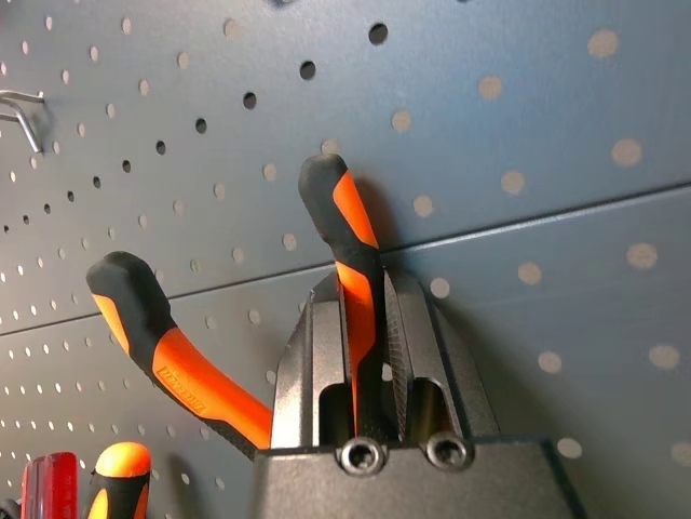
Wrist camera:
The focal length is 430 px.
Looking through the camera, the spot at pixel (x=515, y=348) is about 12.0 centimeters away.
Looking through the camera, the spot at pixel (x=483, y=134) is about 11.4 centimeters away.
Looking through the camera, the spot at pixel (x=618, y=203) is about 10.2 centimeters away.
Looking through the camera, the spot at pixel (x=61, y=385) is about 23.8 centimeters away.
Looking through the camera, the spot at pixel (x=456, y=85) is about 11.5 centimeters away.
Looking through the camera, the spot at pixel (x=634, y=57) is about 9.6 centimeters away.
